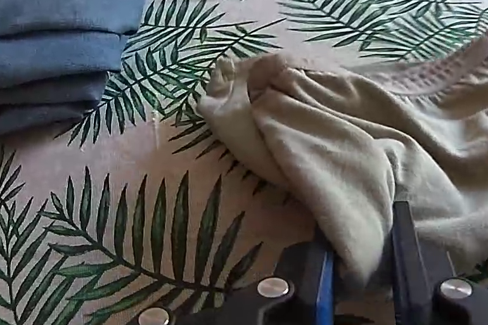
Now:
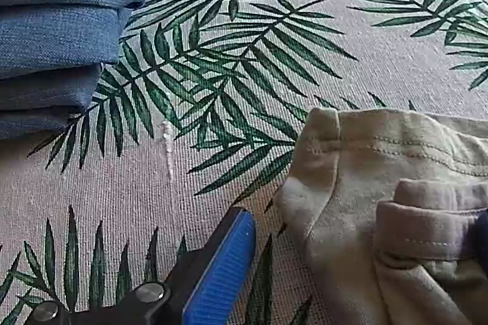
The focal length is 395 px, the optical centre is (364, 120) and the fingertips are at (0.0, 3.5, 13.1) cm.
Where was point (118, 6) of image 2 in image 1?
[119, 32]
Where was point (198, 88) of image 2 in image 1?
[177, 89]
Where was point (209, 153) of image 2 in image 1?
[183, 128]
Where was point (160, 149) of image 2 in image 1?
[150, 127]
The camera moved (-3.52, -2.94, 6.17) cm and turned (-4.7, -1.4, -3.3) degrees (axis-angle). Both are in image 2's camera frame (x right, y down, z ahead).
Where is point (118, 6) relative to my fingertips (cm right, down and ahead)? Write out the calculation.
Match in image 1: (119, 32)
Lens distortion: too large to triangulate
Depth ≈ 13.6 cm
Right of the camera ≈ -10.2 cm
Down from the camera ≈ -4.8 cm
Offset = (right, down, depth) - fingertips = (-10.2, -4.8, 13.6) - (0.0, 3.5, 13.1) = (-10.2, -8.3, 0.5) cm
Would the fingertips close on that exact spot? no
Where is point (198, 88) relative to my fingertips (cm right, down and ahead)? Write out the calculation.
Match in image 1: (177, 89)
Lens distortion: significant, but it mostly cancels in the depth
Corrected for the turn = (177, 89) rotated by (4.7, 1.4, 3.3) degrees = (190, 46)
Disparity in y = 46 - 88 = -42 px
Pixels from centre = 46 - 120 = -74 px
Depth = (focal length × move down - pixels from centre × move ahead) / disparity = (395 × (-2.94) - (-74) × 6.17) / (-42) = (-1161.3 - (-456.58)) / (-42) = -704.72 / (-42) = 16.8 cm
Right of the camera ≈ -7.5 cm
Down from the camera ≈ -1.4 cm
Offset = (right, down, depth) - fingertips = (-7.5, -1.4, 16.8) - (0.0, 3.5, 13.1) = (-7.5, -4.9, 3.7) cm
Would the fingertips close on that exact spot? no
